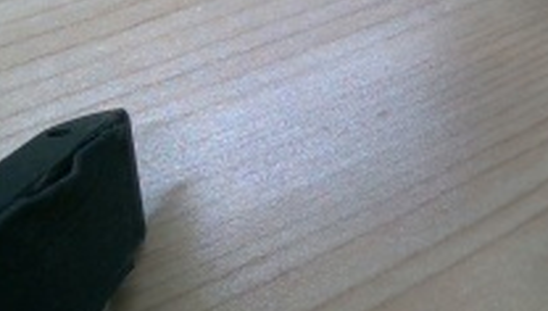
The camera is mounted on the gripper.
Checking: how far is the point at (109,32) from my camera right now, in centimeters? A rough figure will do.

12 cm

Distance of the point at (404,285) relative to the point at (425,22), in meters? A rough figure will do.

0.05 m

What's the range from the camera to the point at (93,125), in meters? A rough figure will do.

0.08 m

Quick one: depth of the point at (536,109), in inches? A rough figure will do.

4 in

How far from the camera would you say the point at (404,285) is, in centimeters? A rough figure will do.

9 cm

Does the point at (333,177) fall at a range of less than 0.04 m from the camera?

no

